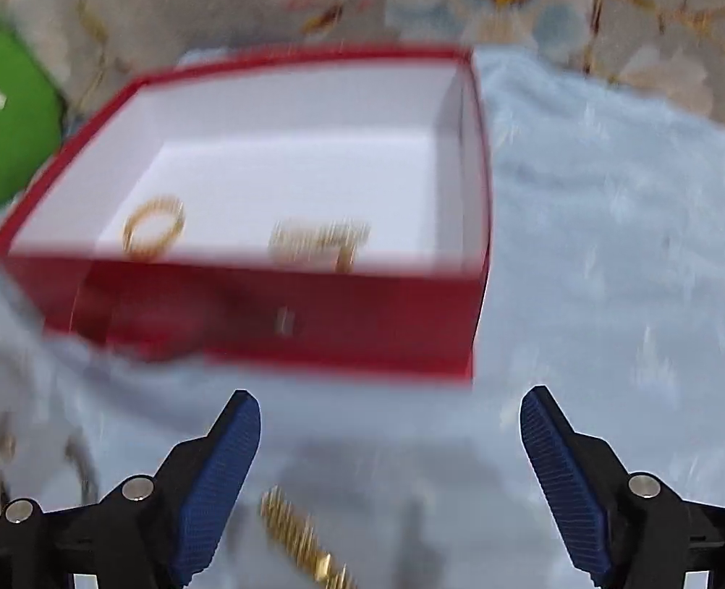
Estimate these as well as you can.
So how far away from us is the spot at pixel x=676, y=297 in this picture? Use inches. -> Roughly 10.8in
Is the spot at pixel x=486, y=267 farther from the camera than the spot at pixel x=315, y=80, or is it the other way around? -> The spot at pixel x=315, y=80
Which one is more in the foreground, the spot at pixel x=294, y=279 or the spot at pixel x=483, y=166? -> The spot at pixel x=294, y=279
distance camera the spot at pixel x=676, y=446
Use inches. -> Roughly 7.9in
Say the depth of the spot at pixel x=221, y=320. Use inches. -> Roughly 9.1in
Judging from the image, how far is the spot at pixel x=221, y=320 from the spot at pixel x=486, y=267? Use inches. -> Roughly 5.4in
